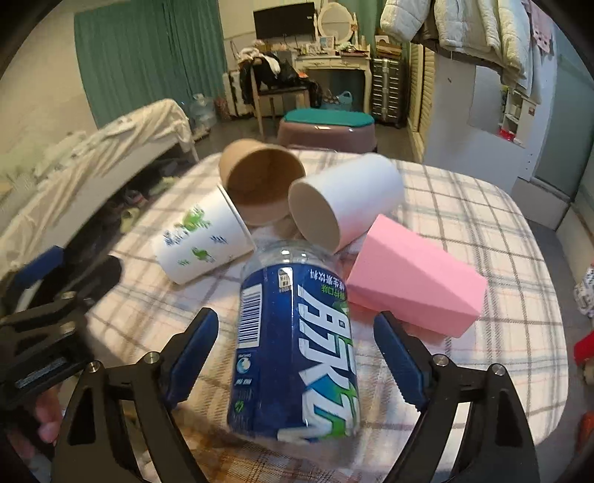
Would you say the blue-labelled bottle located at (297, 346) sits under 20 cm away from the camera? Write 1 for yes and 0 for no.
1

please estimate depth for the point at (279, 311)
I need it in centimeters.
10.5

Looking at this photo, what's the depth of the pink wedge block located at (412, 277)? I need it in centimeters.
12.8

Camera-wise, the point at (218, 388) or the point at (233, 120), which is closer?
point at (218, 388)

